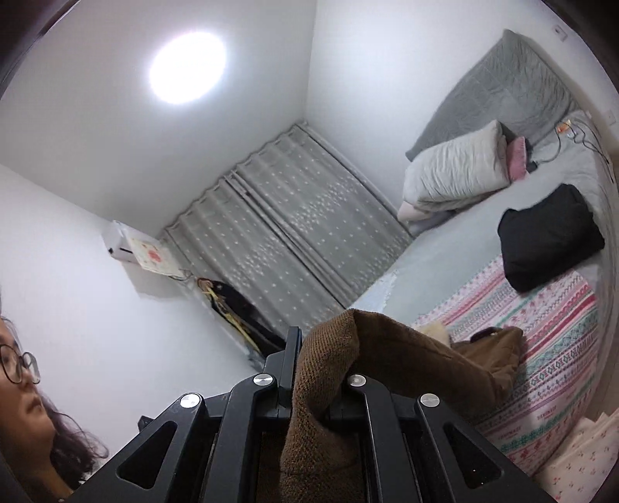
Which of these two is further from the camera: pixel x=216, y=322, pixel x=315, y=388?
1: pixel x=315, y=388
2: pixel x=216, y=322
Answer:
2
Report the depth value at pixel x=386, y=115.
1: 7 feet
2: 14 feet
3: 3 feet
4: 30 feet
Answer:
1
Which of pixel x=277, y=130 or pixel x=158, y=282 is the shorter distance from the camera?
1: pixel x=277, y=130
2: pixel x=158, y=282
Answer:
2
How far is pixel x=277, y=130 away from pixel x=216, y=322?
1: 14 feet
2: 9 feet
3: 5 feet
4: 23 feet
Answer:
2
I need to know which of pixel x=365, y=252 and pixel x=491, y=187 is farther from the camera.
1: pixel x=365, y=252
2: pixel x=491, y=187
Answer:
1
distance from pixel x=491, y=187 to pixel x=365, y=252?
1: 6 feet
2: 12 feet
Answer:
1
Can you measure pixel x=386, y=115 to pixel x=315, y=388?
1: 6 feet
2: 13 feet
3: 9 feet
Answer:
3
